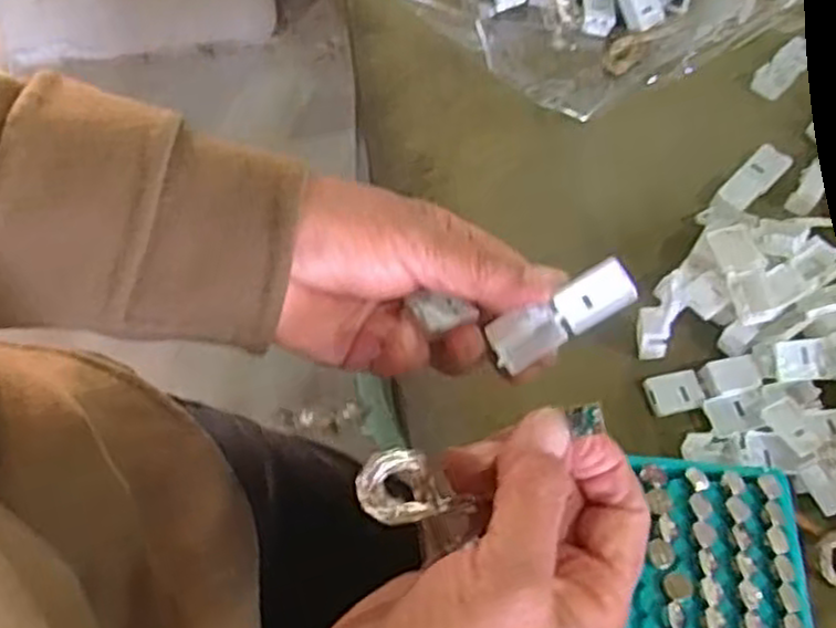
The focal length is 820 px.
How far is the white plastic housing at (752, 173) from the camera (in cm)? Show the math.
Opposite edges: (727, 205), (780, 152)
True size: about 4.2 cm
Size in pixels = sqrt((780 - 727)^2 + (205 - 152)^2) = 75 px
Depth = focal length * true size / size in pixels = 820 * 4.2 / 75 = 45.9 cm
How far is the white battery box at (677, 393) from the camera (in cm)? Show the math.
Opposite edges: (647, 399), (701, 386)
True size: about 2.7 cm
Size in pixels = sqrt((701 - 647)^2 + (399 - 386)^2) = 56 px
Depth = focal length * true size / size in pixels = 820 * 2.7 / 56 = 39.5 cm
